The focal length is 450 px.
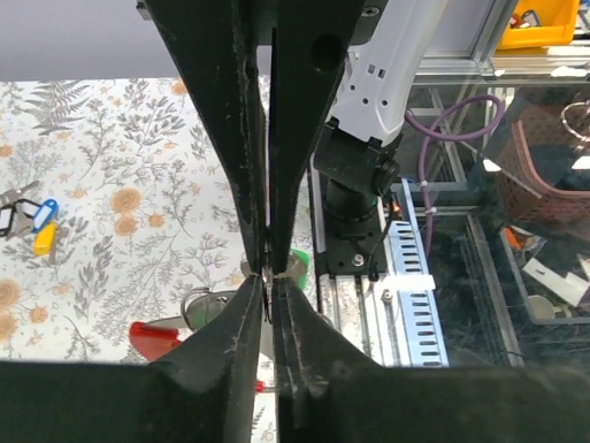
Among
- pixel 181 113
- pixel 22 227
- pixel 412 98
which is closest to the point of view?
pixel 22 227

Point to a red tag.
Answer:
(152,340)

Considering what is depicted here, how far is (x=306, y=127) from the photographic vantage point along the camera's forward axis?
111 millimetres

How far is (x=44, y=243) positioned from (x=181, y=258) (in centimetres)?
17.3

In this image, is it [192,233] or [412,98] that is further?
[412,98]

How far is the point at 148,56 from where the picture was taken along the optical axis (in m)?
0.740

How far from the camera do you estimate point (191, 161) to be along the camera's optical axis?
62.2cm

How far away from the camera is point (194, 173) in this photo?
24.04 inches

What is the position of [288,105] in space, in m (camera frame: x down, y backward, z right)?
(-0.027, -0.106, -0.002)

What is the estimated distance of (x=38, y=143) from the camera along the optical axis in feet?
2.076

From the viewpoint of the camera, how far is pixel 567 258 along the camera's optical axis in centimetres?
56.0

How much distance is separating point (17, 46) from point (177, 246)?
470mm

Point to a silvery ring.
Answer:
(201, 305)

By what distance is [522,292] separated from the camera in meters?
0.531

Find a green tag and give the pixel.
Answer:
[301, 266]

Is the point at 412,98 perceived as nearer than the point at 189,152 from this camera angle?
No

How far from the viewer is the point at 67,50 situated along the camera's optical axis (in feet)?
2.359

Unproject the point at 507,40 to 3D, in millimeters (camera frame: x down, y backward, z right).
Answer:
(-298, -753, 351)

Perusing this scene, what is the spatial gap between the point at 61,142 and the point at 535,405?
2.340ft

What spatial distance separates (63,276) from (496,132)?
0.628 meters
